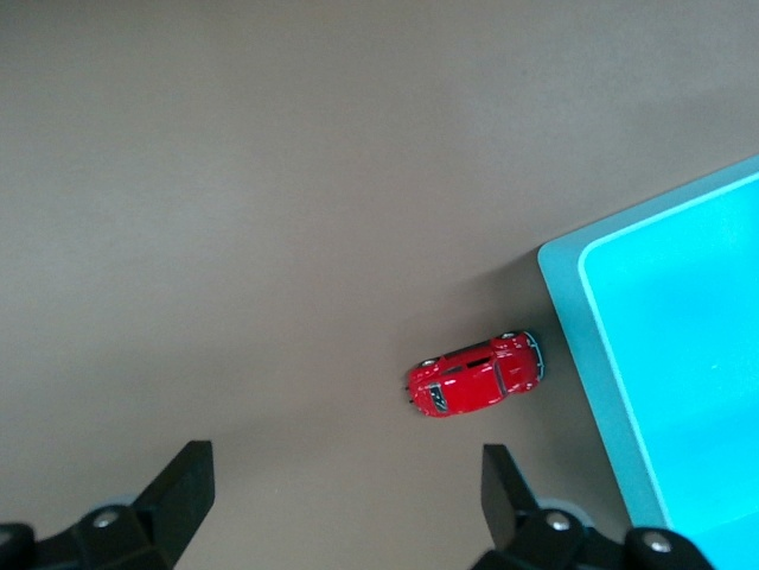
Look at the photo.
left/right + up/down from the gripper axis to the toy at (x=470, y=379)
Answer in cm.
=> 8.1 to the right / 3.5 down
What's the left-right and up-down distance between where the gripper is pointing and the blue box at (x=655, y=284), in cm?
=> 24.0 to the right / 3.6 up
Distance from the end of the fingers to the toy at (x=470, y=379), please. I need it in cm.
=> 21.1
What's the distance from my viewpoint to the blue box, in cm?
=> 37.9
